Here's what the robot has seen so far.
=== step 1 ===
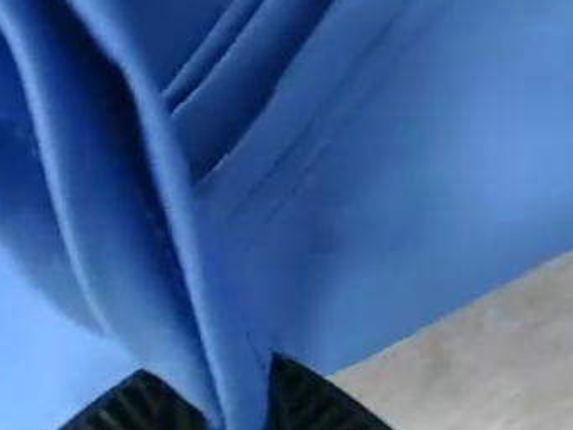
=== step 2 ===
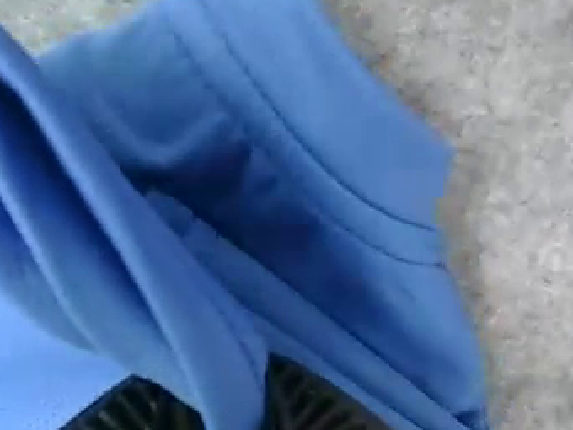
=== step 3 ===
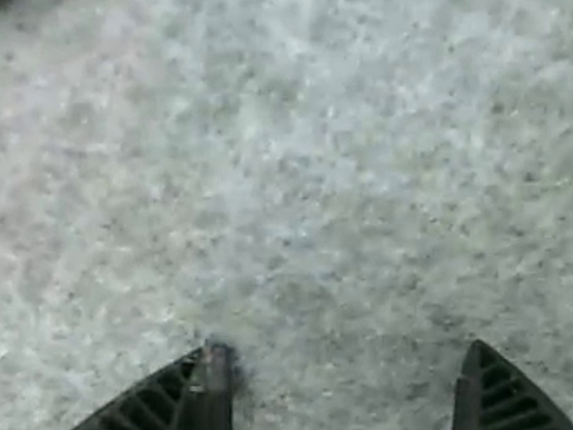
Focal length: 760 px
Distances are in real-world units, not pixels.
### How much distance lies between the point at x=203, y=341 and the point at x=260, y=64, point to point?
Roughly 44 mm in a straight line.

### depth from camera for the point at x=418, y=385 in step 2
Approximately 156 mm.

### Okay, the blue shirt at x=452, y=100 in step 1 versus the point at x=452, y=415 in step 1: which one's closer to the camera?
The blue shirt at x=452, y=100 in step 1 is in front.

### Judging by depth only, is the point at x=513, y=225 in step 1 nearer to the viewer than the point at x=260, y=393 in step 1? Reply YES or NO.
NO.

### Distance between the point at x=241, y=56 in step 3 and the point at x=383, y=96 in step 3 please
About 21 mm.

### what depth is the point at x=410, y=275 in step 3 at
Depth: 119 mm.

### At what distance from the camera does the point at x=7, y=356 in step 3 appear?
Depth: 120 mm.

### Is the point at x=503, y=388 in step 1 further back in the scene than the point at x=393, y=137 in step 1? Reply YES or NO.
YES.

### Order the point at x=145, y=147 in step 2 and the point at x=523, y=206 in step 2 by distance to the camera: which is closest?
Should be the point at x=145, y=147 in step 2.

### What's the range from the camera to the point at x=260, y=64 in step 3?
It's roughly 111 mm from the lens.

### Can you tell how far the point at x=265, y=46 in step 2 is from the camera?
Close to 144 mm.

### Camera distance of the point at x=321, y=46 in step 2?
Close to 145 mm.

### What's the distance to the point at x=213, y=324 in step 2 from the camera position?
The point at x=213, y=324 in step 2 sits about 115 mm away.

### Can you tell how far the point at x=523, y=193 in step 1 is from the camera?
About 159 mm from the camera.

